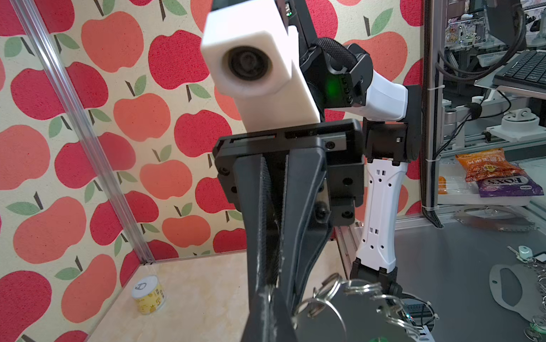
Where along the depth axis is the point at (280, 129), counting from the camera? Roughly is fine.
16 centimeters
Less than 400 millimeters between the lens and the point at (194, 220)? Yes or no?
No
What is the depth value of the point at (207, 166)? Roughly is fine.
78 centimeters
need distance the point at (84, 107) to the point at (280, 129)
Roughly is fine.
84 centimeters
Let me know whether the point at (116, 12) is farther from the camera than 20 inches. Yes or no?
Yes
